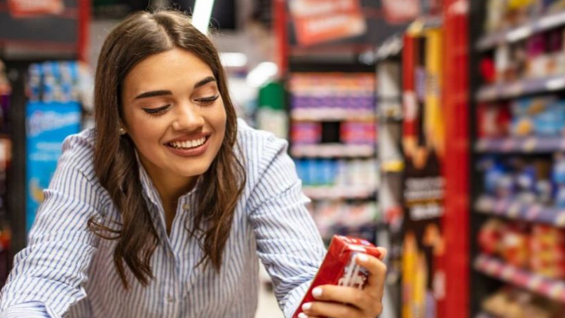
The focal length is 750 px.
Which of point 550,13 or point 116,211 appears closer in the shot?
point 116,211

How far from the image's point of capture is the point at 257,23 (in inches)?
519

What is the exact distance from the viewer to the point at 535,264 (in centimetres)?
382

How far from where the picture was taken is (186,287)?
5.40ft

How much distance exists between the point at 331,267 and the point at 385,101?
4.45 m

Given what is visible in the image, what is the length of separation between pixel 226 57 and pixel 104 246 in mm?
13129

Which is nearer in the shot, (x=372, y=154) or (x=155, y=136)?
(x=155, y=136)

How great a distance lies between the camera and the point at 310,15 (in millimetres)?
8665

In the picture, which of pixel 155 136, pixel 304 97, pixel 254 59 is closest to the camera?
pixel 155 136

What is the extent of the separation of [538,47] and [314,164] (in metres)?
4.82

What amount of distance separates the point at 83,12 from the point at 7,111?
4.32m

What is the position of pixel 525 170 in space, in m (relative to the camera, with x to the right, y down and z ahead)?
(1.29, 0.06, 3.95)

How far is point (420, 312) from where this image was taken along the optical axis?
4.74m

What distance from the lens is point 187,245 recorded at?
1.62 metres

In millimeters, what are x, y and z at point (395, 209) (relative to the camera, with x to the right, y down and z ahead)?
(831, 373, 5474)

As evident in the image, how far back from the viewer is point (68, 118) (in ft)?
14.5

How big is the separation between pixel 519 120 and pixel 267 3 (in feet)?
30.0

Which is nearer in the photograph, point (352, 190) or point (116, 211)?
point (116, 211)

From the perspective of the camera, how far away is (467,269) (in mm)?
4400

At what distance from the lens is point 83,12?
905 cm

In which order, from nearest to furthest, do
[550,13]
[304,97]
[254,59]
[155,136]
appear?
[155,136], [550,13], [304,97], [254,59]

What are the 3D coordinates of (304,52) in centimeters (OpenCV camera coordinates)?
(26, -125, 887)

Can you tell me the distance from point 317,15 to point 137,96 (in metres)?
7.41
